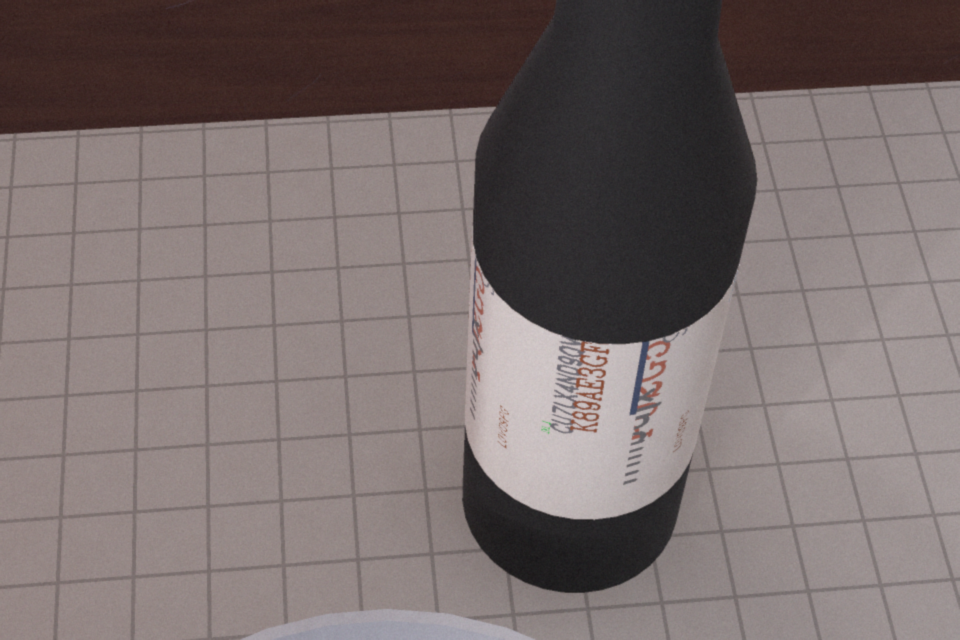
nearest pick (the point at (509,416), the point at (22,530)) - the point at (509,416)
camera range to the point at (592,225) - 13.5 inches
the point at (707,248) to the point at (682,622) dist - 5.6 inches
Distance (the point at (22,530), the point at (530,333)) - 6.8 inches
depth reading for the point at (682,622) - 18.0 inches
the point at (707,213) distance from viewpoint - 13.6 inches
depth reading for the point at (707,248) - 13.8 inches
